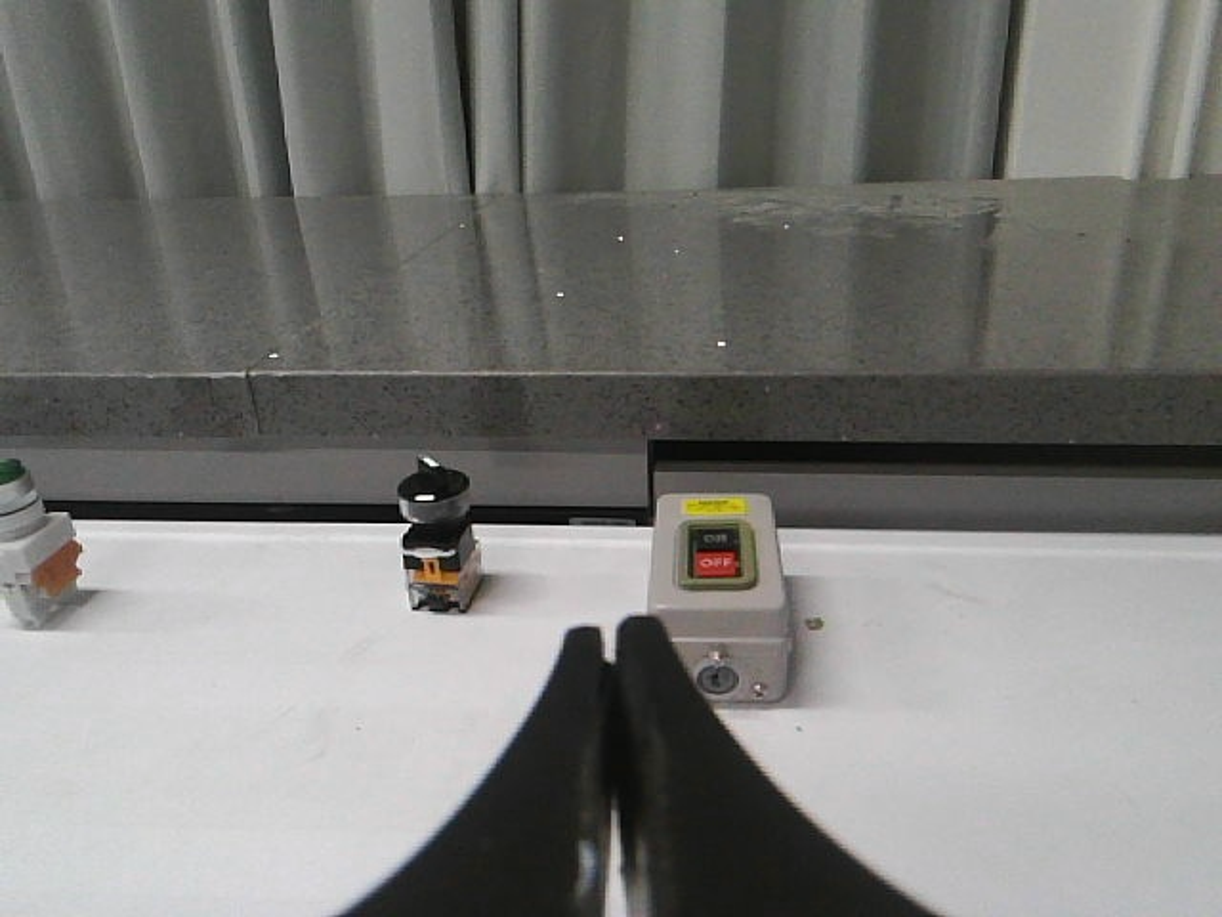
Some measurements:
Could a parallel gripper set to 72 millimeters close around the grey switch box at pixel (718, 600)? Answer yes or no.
Yes
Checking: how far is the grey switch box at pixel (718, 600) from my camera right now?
381 millimeters
